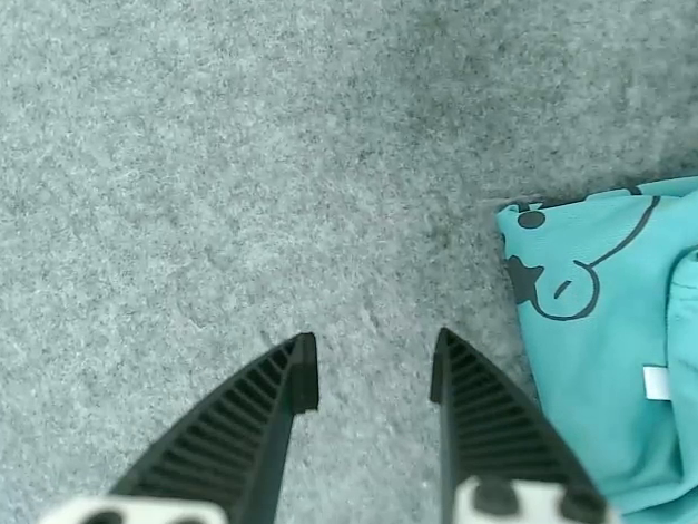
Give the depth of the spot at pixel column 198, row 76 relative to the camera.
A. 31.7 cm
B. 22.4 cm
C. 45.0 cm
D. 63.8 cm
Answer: B. 22.4 cm
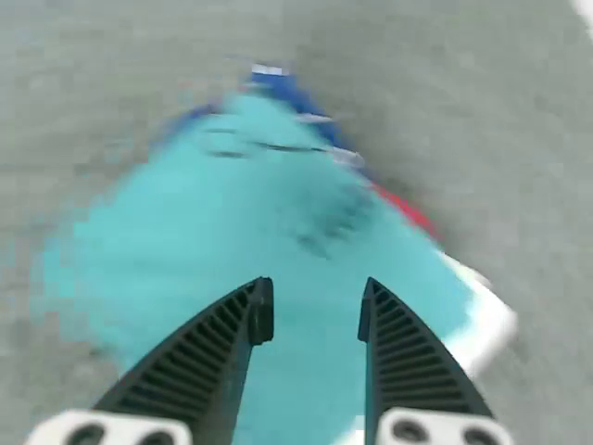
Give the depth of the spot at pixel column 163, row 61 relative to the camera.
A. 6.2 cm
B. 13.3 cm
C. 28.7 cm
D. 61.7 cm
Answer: C. 28.7 cm
